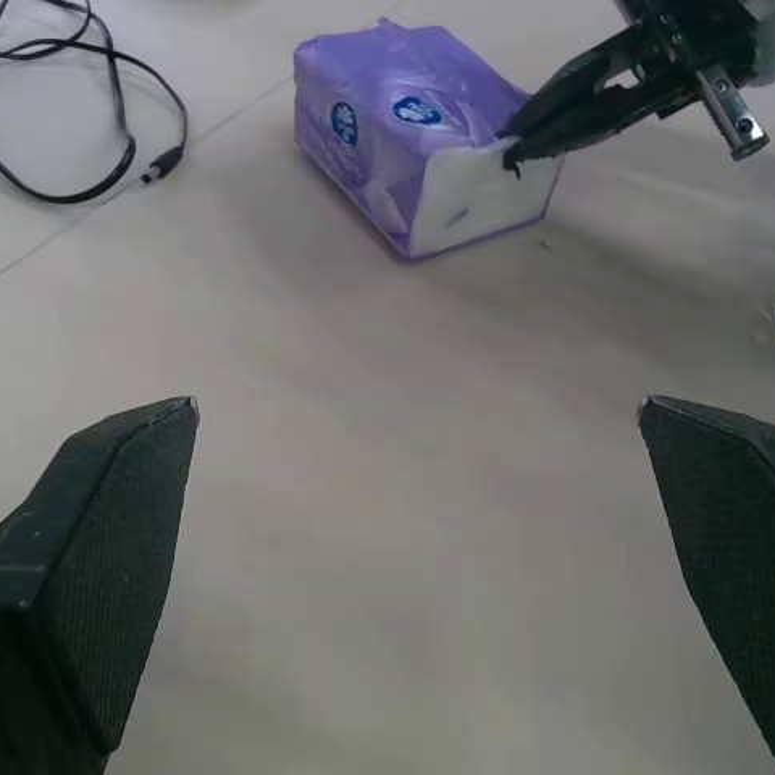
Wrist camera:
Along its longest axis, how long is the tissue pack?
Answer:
5.2 inches
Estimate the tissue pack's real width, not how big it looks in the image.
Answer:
3.6 inches
